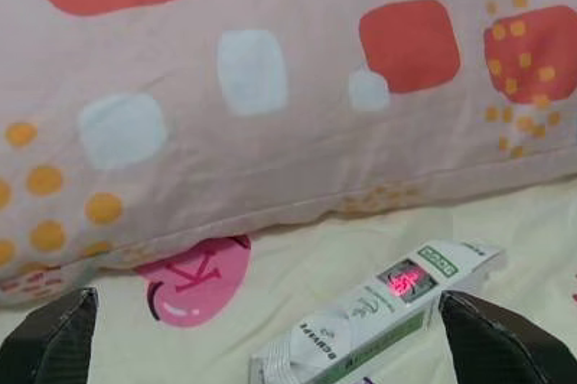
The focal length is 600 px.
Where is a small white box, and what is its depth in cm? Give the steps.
Position in the image: (372, 332)
Edges: (351, 289), (393, 344)
Span in pixels = sqrt((393 - 351)^2 + (344 - 289)^2) = 69 px
Physical span ≈ 3.7 cm
Distance from the camera = focal length * physical span / span in pixels = 600 * 3.7 / 69 = 32.2 cm
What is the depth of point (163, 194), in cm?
29.0
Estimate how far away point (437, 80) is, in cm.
32.8
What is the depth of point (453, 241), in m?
0.345
